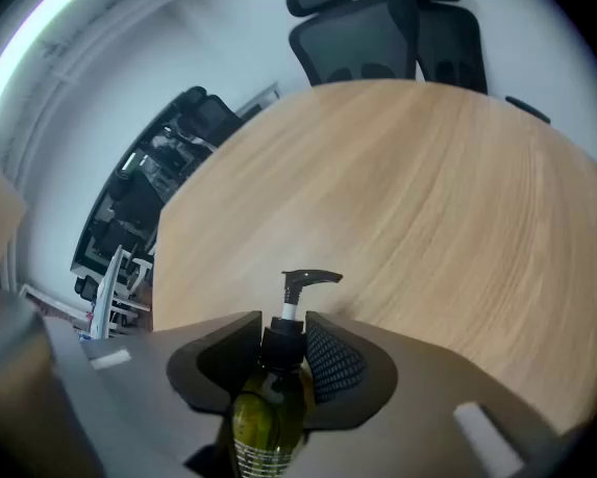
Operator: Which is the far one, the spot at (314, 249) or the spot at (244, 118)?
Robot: spot at (244, 118)
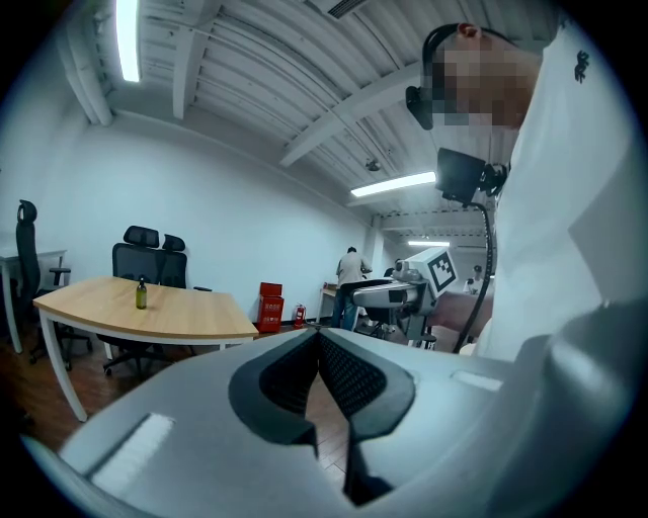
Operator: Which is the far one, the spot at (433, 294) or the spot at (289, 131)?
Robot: spot at (289, 131)
